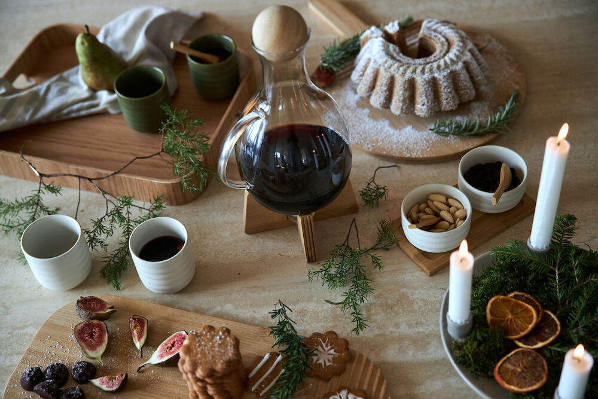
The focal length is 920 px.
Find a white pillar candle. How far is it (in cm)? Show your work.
Position in the image: (549, 189)
Opposite edges: (537, 249), (565, 123)
Apparent span = sqrt((565 - 537)^2 + (249 - 123)^2) = 129 px
Actual span: about 14.2 cm
Depth = focal length * actual span / apparent span = 920 * 14.2 / 129 = 101.3 cm
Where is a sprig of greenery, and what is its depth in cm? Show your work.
Position in the image: (354, 271)
Opposite edges: (341, 310), (379, 221)
Apparent span = sqrt((379 - 341)^2 + (310 - 221)^2) = 97 px
Actual span: about 12.4 cm
Depth = focal length * actual span / apparent span = 920 * 12.4 / 97 = 117.6 cm
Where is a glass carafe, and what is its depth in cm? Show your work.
Position in the image: (290, 140)
Opposite edges: (284, 52), (293, 214)
Apparent span = sqrt((293 - 284)^2 + (214 - 52)^2) = 162 px
Actual span: about 19.2 cm
Depth = focal length * actual span / apparent span = 920 * 19.2 / 162 = 109.0 cm
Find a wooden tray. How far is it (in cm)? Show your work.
Position in the image: (474, 235)
Opposite edges: (409, 257), (535, 206)
Apparent span = sqrt((535 - 409)^2 + (257 - 206)^2) = 136 px
Actual span: about 17.7 cm
Depth = focal length * actual span / apparent span = 920 * 17.7 / 136 = 119.7 cm
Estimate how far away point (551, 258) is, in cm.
107.0
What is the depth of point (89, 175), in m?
1.288
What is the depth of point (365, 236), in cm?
122.0
